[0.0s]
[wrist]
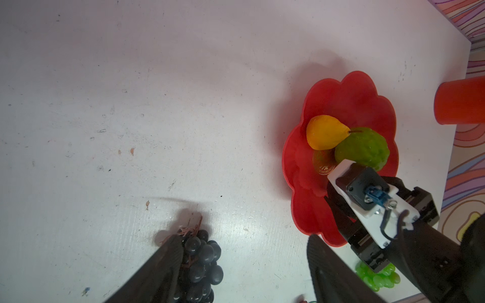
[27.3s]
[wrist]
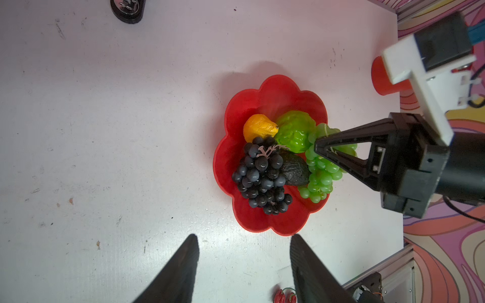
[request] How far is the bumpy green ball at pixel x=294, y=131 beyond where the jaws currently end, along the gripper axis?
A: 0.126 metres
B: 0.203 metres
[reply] B: 0.203 metres
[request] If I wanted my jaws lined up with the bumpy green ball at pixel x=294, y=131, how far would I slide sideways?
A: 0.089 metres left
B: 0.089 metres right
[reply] B: 0.089 metres right
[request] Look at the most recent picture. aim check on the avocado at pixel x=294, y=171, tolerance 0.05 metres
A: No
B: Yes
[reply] A: No
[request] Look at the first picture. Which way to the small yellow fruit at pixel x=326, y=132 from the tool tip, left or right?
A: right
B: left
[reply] A: right
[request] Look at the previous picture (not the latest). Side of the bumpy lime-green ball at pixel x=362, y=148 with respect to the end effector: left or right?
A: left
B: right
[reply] B: right
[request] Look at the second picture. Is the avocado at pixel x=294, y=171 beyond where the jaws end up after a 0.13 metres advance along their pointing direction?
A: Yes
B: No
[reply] A: Yes
